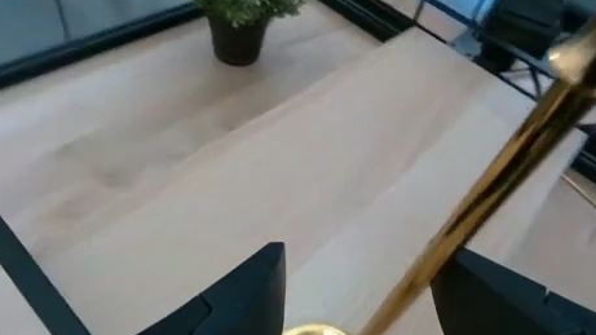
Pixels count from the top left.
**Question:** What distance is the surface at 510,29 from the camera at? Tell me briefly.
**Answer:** About 53.9 centimetres.

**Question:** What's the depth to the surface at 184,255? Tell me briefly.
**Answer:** 23.9 centimetres, roughly.

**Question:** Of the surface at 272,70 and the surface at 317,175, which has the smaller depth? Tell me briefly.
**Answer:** The surface at 317,175 sits closer.

